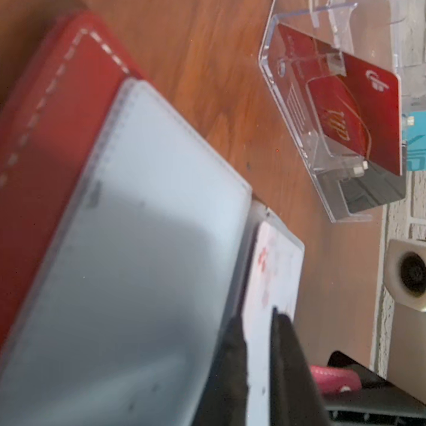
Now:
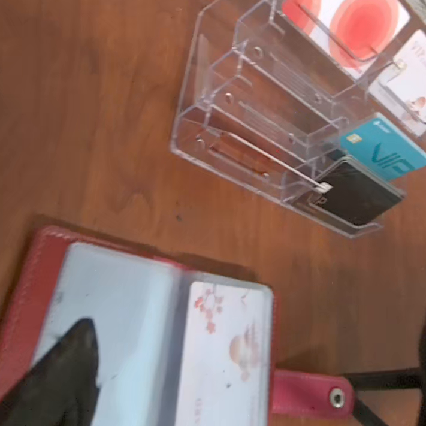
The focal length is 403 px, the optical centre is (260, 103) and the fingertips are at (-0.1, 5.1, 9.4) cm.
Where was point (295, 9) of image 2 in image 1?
out of view
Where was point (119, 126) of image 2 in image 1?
out of view
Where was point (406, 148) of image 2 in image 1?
out of view
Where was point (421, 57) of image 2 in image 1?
out of view
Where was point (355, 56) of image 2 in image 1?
out of view
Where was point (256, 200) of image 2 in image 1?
[297, 160]
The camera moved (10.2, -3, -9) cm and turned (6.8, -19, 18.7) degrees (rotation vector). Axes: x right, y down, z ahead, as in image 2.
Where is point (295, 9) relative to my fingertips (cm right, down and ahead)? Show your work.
Same point in image 1: out of view, so can't triangulate
Estimated depth ≈ 24.4 cm
Right of the camera ≈ 2.1 cm
Down from the camera ≈ -5.3 cm
Offset = (right, down, depth) - fingertips = (2.1, -5.3, 24.4) - (-0.1, 5.1, 9.4) = (2.2, -10.4, 15.0) cm
Between the fingers? no
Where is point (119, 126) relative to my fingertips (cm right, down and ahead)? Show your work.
Same point in image 1: out of view, so can't triangulate
Estimated depth ≈ 22.2 cm
Right of the camera = (x - centre x) × depth / focal length = (119 - 260) × 22.2 / 403 = -7.8 cm
Down from the camera = (y - centre y) × depth / focal length = (126 - 103) × 22.2 / 403 = 1.3 cm
Offset = (right, down, depth) - fingertips = (-7.8, 1.3, 22.2) - (-0.1, 5.1, 9.4) = (-7.7, -3.8, 12.8) cm
Between the fingers? no
